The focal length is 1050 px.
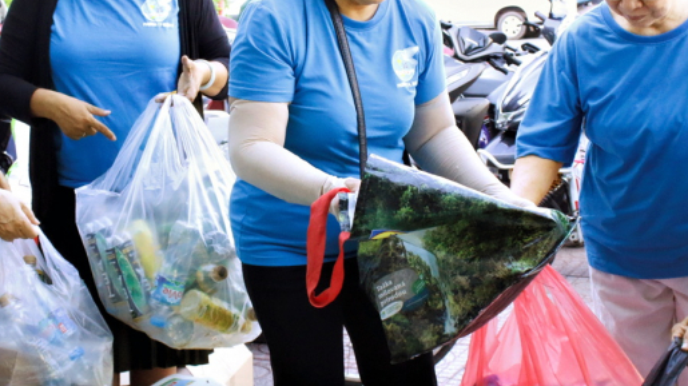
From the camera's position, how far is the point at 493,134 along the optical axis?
5924 mm

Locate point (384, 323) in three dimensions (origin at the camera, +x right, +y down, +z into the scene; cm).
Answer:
(7, 24, 193)

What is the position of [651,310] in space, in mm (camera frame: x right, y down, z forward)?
(731, 279, 2544)

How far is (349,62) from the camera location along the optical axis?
6.97ft

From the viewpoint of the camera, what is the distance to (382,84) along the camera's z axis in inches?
86.1

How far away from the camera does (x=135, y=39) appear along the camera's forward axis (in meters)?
2.94

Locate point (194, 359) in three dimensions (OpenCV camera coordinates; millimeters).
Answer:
(-453, 504, 3167)

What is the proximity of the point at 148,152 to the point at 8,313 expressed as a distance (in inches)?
21.6

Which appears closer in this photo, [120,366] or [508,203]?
[508,203]

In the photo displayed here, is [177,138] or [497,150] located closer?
[177,138]

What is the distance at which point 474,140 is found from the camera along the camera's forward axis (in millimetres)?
5646

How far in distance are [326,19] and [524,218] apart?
60 cm

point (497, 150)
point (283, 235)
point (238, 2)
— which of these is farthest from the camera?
point (238, 2)

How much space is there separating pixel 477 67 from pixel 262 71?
4196 mm

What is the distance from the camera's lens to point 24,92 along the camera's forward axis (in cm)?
287

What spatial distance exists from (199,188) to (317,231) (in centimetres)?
98

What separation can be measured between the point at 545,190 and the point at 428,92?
1.38 ft

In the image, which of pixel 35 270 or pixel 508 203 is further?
pixel 35 270

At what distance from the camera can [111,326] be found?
3.05 m

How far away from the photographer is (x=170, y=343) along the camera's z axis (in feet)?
9.38

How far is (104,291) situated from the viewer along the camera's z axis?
2.83m

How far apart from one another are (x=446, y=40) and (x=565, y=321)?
532 cm

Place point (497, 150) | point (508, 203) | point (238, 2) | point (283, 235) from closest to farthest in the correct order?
point (508, 203) < point (283, 235) < point (497, 150) < point (238, 2)
